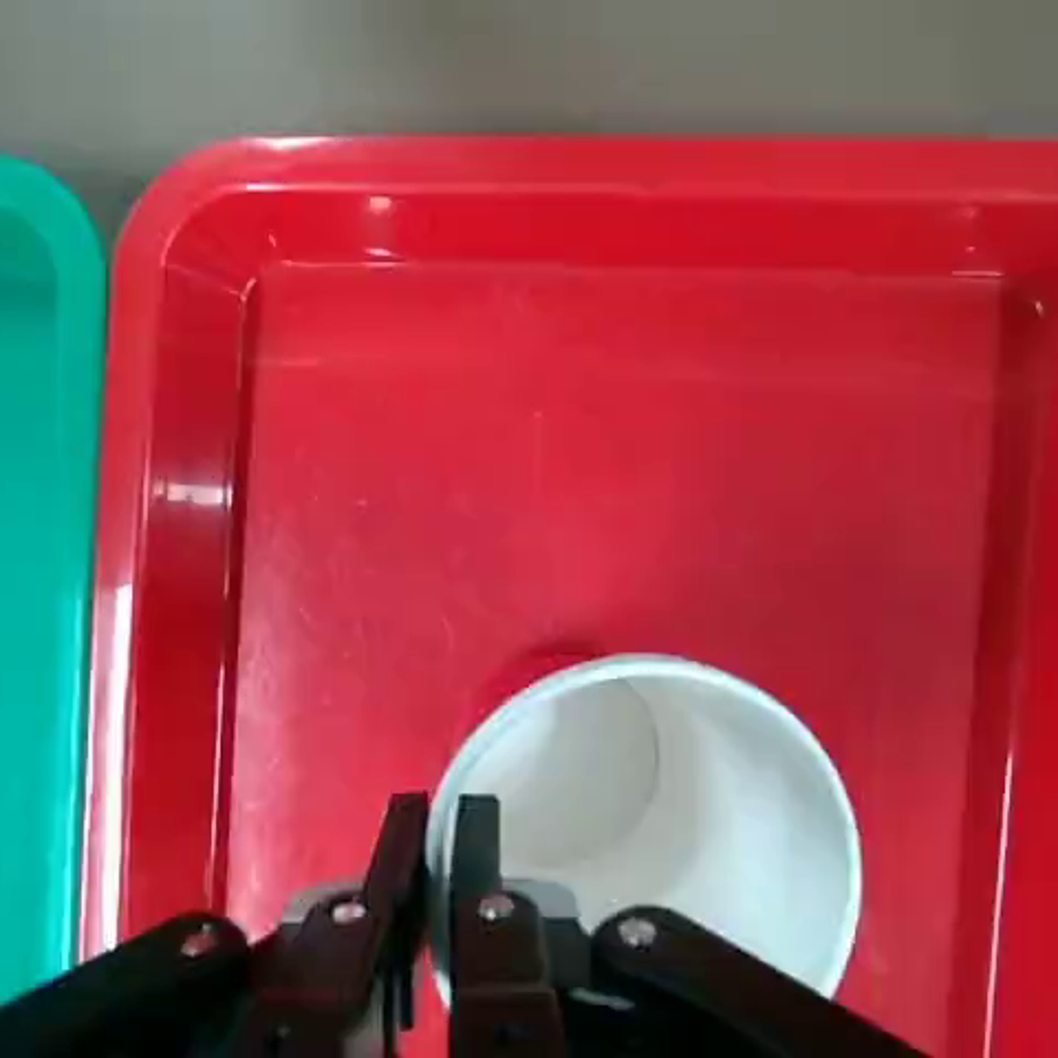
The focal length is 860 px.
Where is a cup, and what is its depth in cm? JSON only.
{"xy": [653, 781], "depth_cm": 19.2}
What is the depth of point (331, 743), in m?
0.243
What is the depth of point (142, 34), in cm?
24.7
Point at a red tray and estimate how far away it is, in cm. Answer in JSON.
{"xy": [825, 419], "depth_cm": 22.4}
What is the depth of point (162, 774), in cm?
23.0
